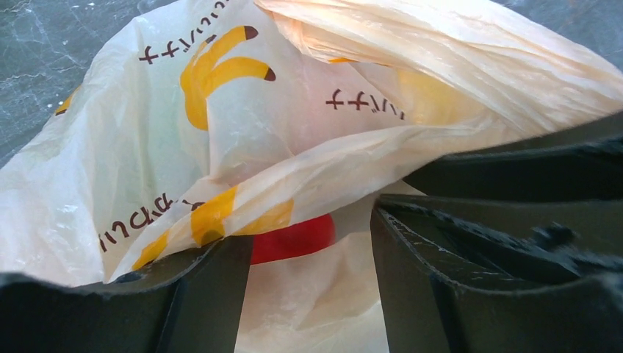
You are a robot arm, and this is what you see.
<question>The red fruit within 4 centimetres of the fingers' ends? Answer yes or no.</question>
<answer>yes</answer>
